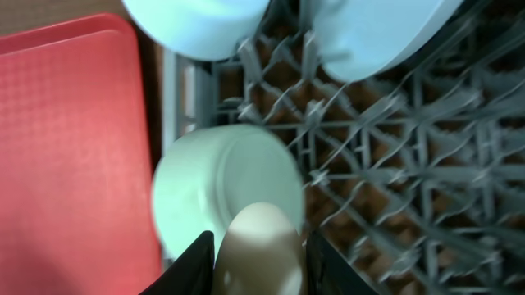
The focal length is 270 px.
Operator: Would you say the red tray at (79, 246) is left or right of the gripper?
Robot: left
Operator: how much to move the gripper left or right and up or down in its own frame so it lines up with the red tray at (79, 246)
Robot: left: 8.3 in, down: 6.3 in
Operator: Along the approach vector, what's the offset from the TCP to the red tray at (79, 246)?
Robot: 6.1 in
